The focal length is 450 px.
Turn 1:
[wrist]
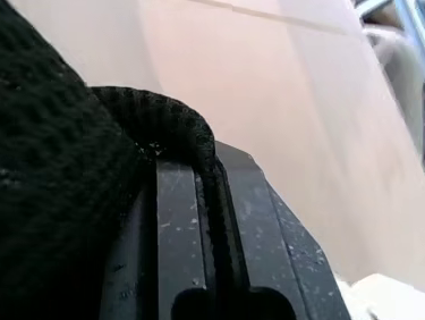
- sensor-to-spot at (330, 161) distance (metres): 0.37
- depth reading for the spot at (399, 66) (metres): 0.71
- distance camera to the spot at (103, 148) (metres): 0.06
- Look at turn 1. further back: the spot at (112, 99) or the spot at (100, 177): spot at (112, 99)
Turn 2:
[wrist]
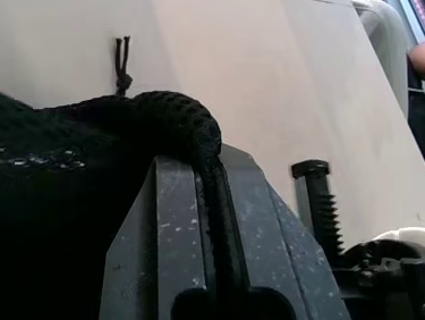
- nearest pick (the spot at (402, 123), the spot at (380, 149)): spot at (380, 149)
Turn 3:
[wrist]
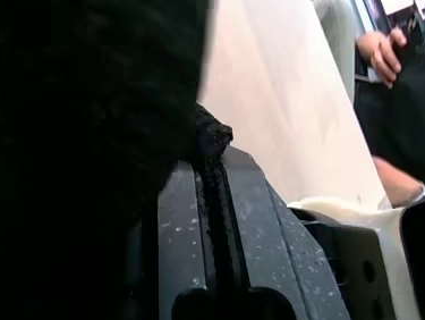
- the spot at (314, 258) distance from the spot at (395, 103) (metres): 1.00
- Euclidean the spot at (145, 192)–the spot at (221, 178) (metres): 0.02
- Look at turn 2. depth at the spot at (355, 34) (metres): 0.57
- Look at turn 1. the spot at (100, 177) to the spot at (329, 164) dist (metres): 0.32
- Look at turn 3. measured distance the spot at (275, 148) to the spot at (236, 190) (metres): 0.29
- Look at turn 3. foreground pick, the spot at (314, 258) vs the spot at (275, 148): spot at (314, 258)
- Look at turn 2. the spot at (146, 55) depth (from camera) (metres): 0.23
